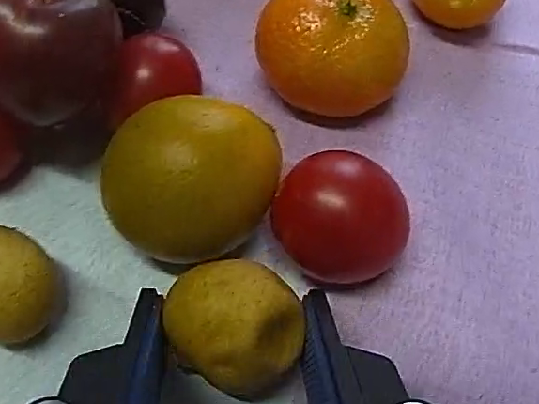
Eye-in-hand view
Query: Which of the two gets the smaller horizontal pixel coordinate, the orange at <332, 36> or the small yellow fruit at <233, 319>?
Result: the small yellow fruit
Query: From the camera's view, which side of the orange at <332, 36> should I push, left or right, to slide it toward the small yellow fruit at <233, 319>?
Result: right
